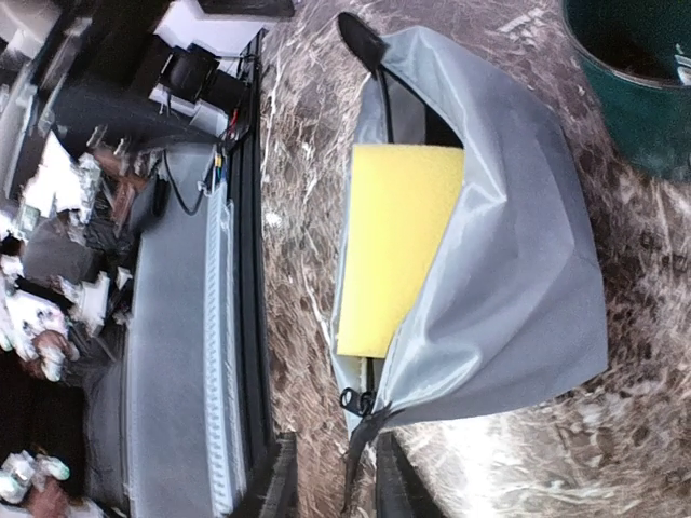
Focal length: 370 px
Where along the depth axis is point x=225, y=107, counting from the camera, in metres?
About 0.515 metres.

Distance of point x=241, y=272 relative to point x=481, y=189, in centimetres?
About 32.7 centimetres.

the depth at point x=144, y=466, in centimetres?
About 50.6 centimetres.

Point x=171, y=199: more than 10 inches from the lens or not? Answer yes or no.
Yes.

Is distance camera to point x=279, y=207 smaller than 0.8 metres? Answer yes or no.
Yes.

